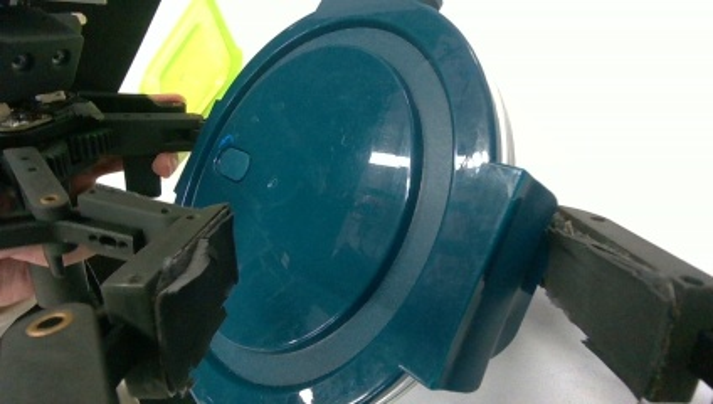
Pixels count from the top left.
- Please determine how far apart the surface at column 688, row 41 and the container near column 353, row 194 are. Use millimetres.
= 127
- Please determine how far apart the surface at column 41, row 179 and the surface at column 101, row 138 are. Use millimetres.
= 50
- Please determine how far apart the surface at column 495, row 159 and the surface at column 184, row 120 are. Use millimetres.
= 167
- Please determine how far apart the surface at column 248, row 288 and the surface at column 525, row 377 are. Use millimetres.
= 99
